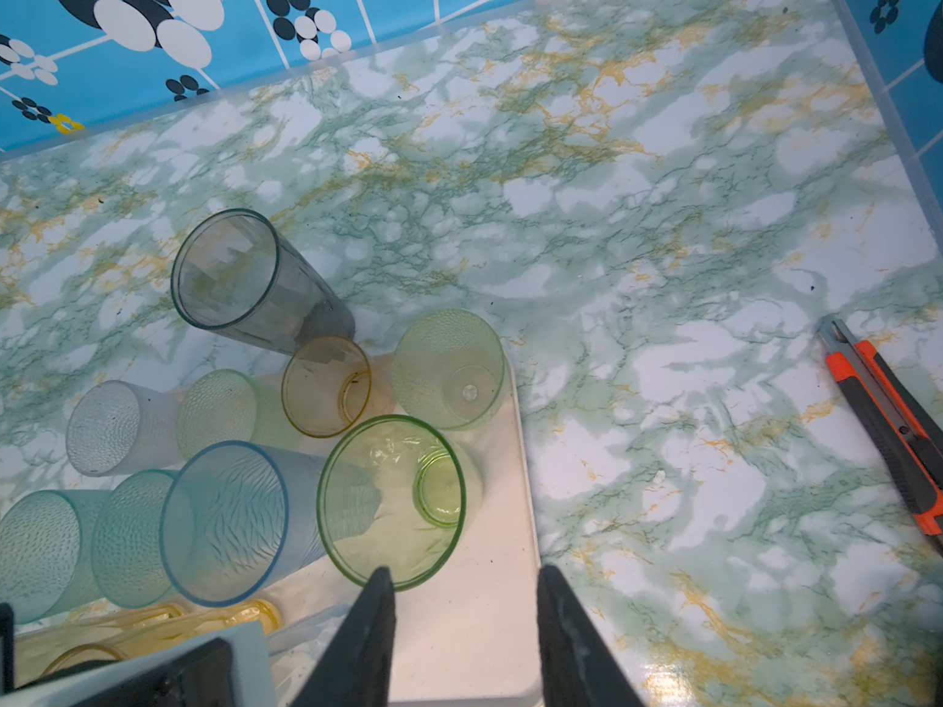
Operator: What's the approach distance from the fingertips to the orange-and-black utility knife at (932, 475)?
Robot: 14.6 centimetres
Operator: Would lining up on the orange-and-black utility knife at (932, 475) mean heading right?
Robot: yep
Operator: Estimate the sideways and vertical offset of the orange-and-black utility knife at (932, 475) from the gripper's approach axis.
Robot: 31.7 centimetres right / 10.5 centimetres down
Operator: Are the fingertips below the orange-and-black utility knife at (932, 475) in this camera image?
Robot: yep
